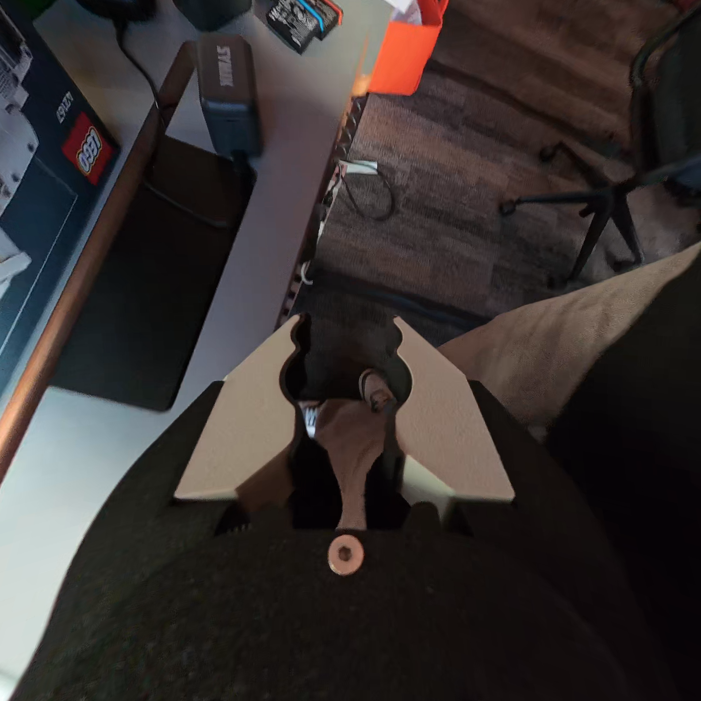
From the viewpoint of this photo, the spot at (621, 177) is 58.4 inches away.
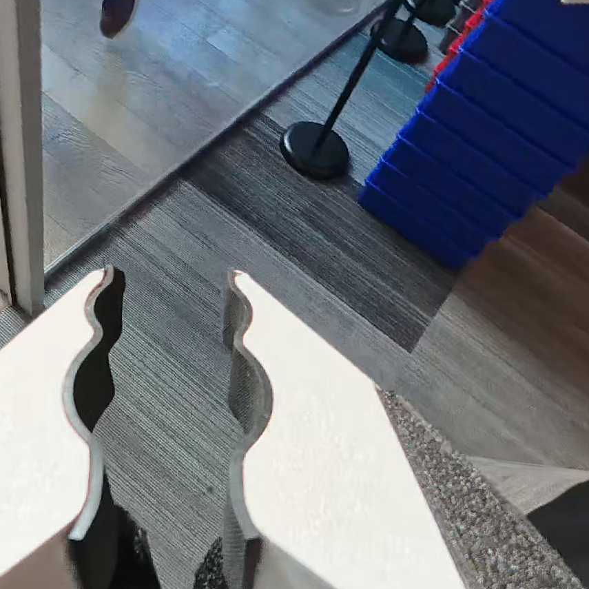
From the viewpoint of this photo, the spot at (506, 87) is 60.6 inches away.
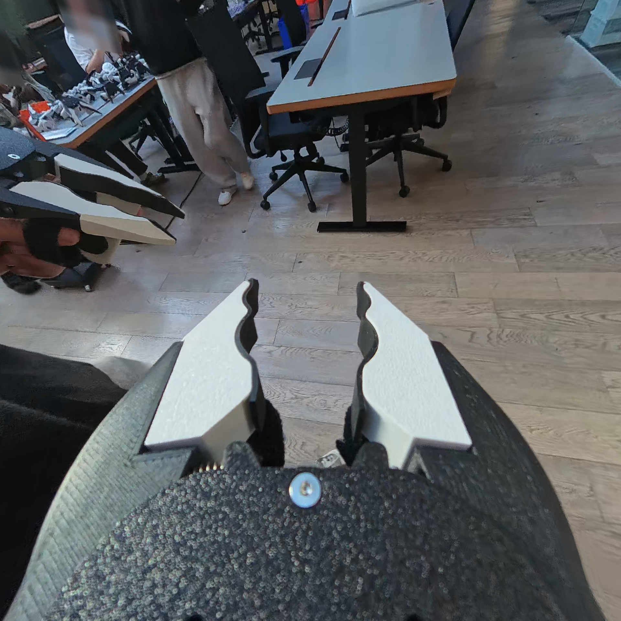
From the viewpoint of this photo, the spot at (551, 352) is 42.8 inches away.
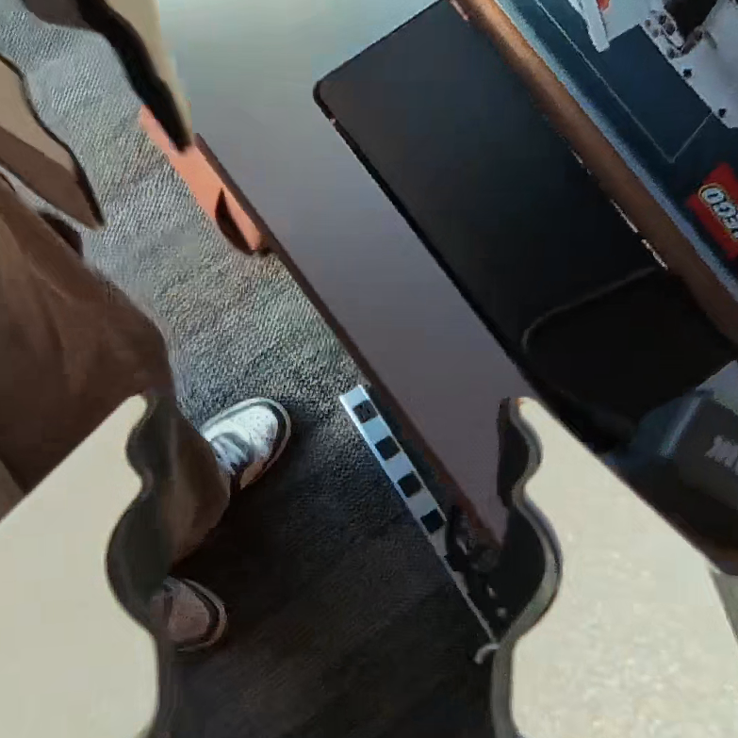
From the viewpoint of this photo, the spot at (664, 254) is 17.1 inches away.
